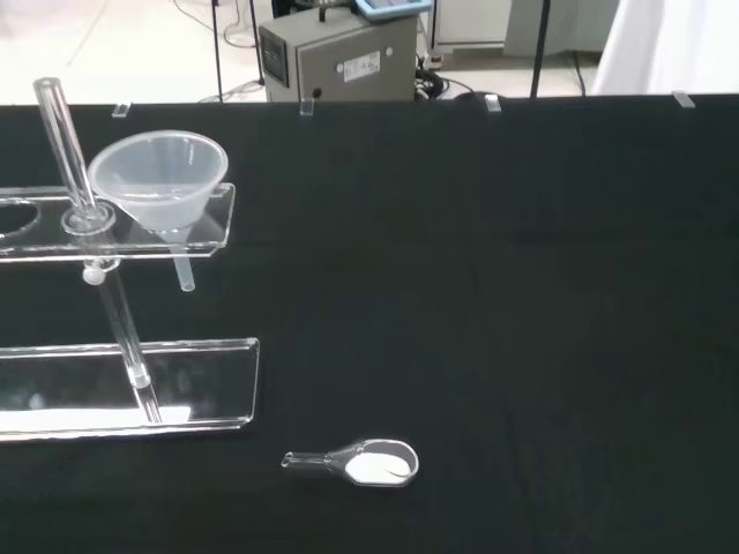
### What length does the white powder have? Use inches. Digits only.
2.0

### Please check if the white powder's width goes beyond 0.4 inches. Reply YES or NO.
YES.

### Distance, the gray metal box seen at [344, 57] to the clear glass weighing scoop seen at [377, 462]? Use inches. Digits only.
60.1

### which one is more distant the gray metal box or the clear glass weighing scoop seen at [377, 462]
gray metal box

